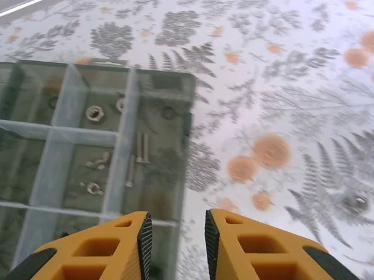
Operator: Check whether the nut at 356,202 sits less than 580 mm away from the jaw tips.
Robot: yes
